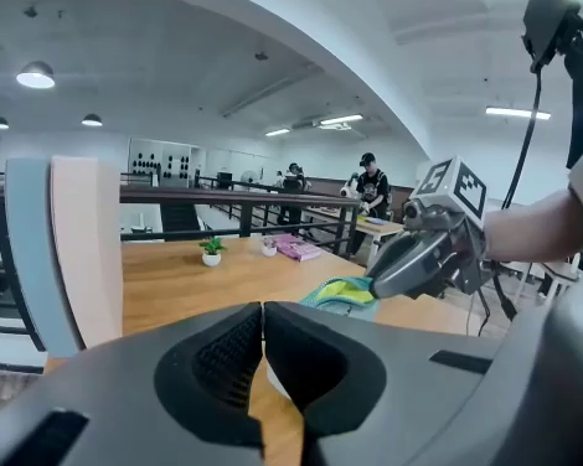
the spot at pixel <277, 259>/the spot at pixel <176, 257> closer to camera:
the spot at pixel <176, 257>
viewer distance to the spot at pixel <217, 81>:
293 centimetres
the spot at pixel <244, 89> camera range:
338 centimetres
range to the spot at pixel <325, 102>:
378 centimetres
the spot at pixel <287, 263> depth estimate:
74 centimetres
